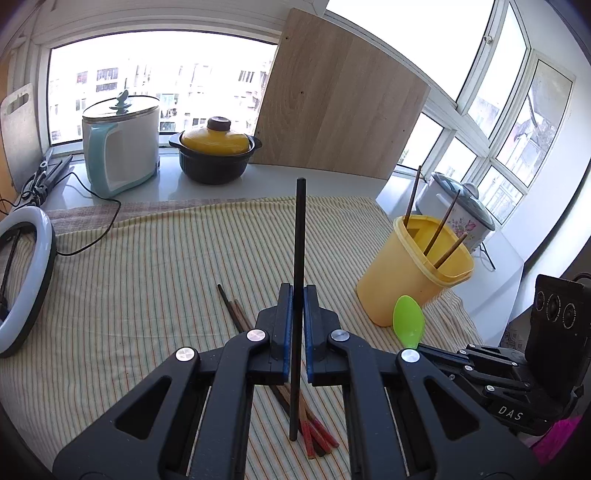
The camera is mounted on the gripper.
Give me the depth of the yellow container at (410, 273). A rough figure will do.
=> I'd say 24 cm.
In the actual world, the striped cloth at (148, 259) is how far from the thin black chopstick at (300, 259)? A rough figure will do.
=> 25 cm
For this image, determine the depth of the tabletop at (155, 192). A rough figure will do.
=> 36 cm from the camera.
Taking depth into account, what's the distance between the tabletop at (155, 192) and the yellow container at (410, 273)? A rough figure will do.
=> About 43 cm.
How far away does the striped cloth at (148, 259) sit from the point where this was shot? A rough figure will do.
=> Its depth is about 26 cm.
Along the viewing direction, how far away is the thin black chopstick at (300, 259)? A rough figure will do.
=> 12 cm from the camera.
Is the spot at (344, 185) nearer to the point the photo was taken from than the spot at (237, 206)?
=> no
